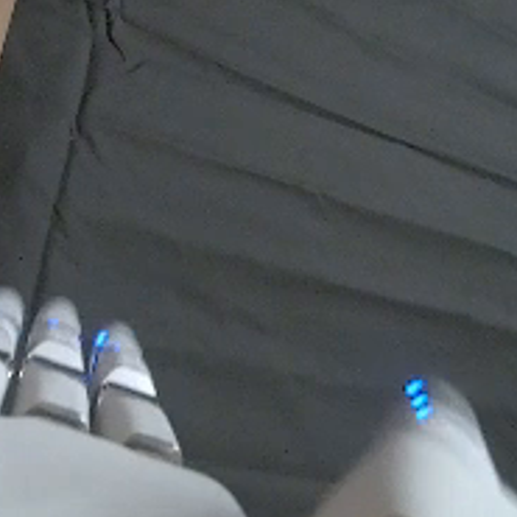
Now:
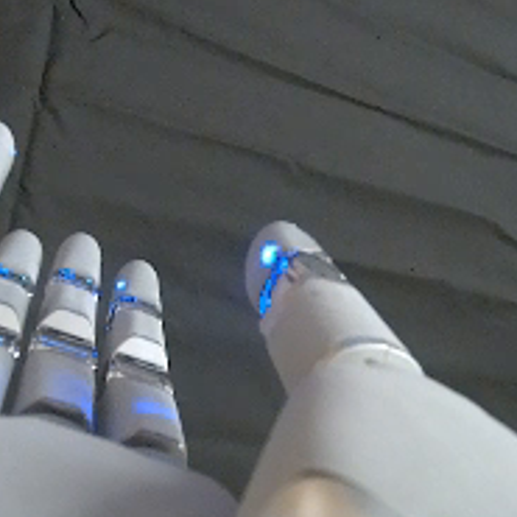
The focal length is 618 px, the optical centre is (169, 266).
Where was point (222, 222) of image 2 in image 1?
[249, 251]
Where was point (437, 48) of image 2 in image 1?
[465, 85]
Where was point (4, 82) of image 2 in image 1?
[43, 111]
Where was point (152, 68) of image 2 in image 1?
[185, 99]
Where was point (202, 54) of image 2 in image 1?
[234, 87]
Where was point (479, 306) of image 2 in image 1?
[504, 341]
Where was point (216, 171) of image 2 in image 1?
[245, 201]
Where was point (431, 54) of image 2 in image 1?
[459, 91]
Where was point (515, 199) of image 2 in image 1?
out of view
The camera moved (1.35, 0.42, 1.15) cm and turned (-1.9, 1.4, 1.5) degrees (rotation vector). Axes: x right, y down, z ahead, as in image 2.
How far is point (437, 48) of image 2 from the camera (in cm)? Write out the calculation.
In image 1: (465, 85)
Lens distortion: small, but non-square pixels can throw off triangulation
Depth ≈ 73.0 cm
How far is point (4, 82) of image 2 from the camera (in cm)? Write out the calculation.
In image 1: (43, 111)
Lens distortion: small, but non-square pixels can throw off triangulation
Depth ≈ 57.8 cm
